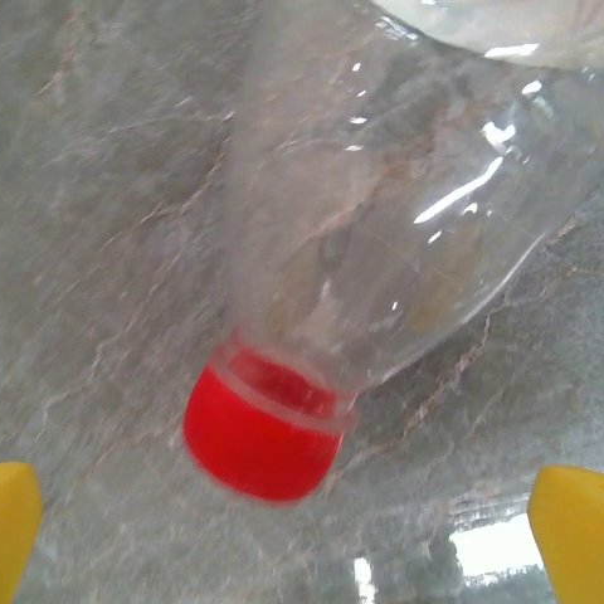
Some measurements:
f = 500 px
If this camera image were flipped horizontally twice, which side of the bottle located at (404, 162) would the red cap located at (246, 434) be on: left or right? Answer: left
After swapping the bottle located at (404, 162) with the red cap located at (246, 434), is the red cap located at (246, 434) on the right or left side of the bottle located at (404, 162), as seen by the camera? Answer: right
